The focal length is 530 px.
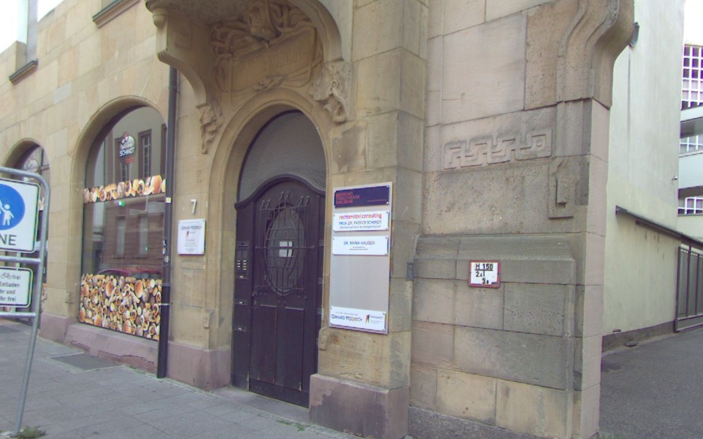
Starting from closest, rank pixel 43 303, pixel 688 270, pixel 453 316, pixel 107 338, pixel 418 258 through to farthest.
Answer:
pixel 453 316 → pixel 418 258 → pixel 107 338 → pixel 43 303 → pixel 688 270

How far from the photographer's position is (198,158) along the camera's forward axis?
6150 millimetres

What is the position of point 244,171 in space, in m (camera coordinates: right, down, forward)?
(-1.30, -0.56, 6.41)

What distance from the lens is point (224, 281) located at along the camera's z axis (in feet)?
19.9

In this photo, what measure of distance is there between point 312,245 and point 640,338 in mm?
8282

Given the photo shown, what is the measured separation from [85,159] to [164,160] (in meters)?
3.38

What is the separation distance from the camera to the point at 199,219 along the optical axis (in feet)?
19.9

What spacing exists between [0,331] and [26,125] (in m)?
3.86

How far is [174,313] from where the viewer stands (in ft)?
20.6

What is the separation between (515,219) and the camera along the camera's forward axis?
4180 mm

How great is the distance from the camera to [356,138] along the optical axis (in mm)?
4660

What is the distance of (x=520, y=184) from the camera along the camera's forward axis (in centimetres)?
416

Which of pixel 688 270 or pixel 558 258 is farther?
pixel 688 270

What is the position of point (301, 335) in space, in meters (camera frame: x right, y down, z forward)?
(-0.51, 1.12, 5.29)

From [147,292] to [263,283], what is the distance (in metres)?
2.09

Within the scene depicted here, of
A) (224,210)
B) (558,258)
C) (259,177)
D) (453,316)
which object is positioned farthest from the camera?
(259,177)

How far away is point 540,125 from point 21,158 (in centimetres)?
1168

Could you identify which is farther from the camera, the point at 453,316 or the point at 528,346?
the point at 453,316

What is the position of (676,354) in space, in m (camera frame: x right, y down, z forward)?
(5.13, 2.09, 8.97)

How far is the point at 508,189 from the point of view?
4.23m

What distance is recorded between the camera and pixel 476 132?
4465 millimetres

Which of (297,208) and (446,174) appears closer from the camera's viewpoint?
(446,174)

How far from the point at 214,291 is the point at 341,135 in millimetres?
2415
